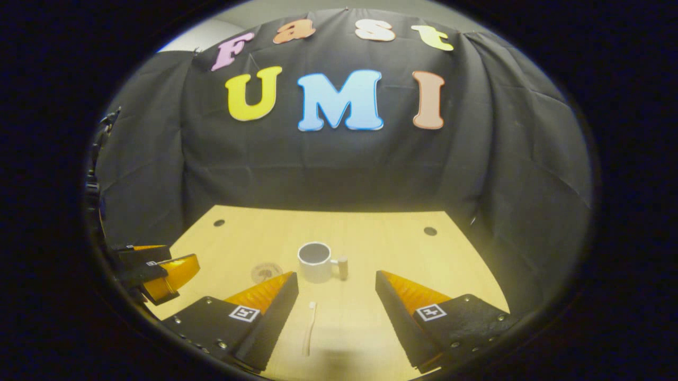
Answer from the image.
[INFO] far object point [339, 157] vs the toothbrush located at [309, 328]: point [339, 157]
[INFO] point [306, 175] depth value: 30.8 inches
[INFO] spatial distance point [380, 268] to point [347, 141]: 22.1 inches
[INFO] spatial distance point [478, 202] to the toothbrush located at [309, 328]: 38.7 inches
